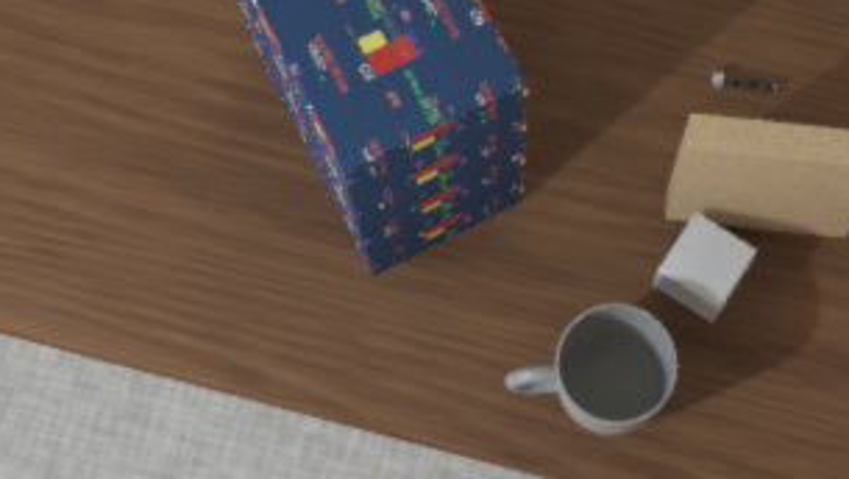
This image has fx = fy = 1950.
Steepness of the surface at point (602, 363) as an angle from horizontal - 0 degrees
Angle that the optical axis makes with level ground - 76 degrees
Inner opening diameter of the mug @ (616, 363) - 71 mm
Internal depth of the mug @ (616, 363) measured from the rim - 72 mm
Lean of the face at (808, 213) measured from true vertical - 0 degrees
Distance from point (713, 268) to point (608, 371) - 98 mm
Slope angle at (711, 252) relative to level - 0 degrees
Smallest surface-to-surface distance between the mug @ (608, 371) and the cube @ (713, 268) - 34 mm
